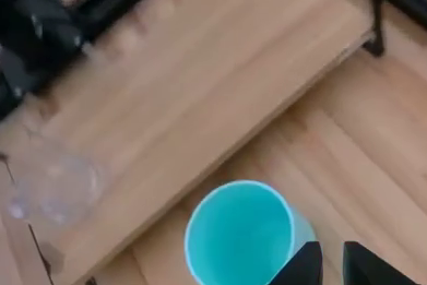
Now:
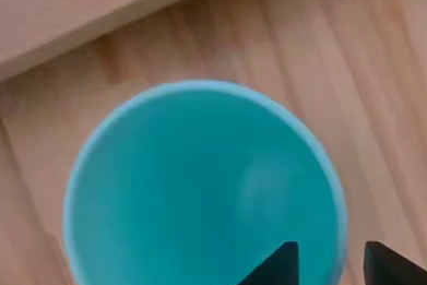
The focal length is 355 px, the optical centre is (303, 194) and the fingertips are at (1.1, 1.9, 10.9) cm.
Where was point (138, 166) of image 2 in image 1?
[214, 232]
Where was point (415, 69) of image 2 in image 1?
[340, 166]
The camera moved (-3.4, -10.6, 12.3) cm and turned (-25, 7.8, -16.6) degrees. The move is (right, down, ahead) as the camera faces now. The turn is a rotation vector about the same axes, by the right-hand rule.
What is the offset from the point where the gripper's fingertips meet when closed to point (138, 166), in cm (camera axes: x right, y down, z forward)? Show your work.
In image 1: (214, 232)
Lens distortion: small
Without the rotation = (214, 232) rotated by (25, -7.8, 16.6) degrees = (168, 33)
Shift in y = 33 - 166 = -133 px
Pixels from centre = 33 - 194 = -161 px
Depth = (focal length * move down - pixels from centre * move ahead) / shift = (355 * (-10.6) - (-161) * 12.3) / (-133) = (-3763 - (-1980.3)) / (-133) = -1782.7 / (-133) = 13.4 cm
Right of the camera = (x - centre x) * depth / focal length = (138 - 303) * 13.4 / 355 = -6.2 cm
Down from the camera = (y - centre y) * depth / focal length = (166 - 194) * 13.4 / 355 = -1.1 cm
From the fingertips = (right, down, depth) - fingertips = (-6.2, -1.1, 13.4) - (1.1, 1.9, 10.9) = (-7.3, -3.0, 2.5) cm
Is that point where the fingertips would close? no
